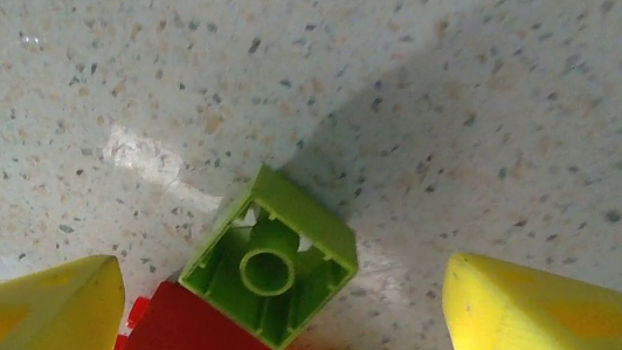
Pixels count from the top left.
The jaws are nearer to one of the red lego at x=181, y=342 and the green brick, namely the green brick.
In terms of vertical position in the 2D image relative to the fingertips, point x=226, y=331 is further down.
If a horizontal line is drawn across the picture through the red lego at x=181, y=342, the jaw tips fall above it.
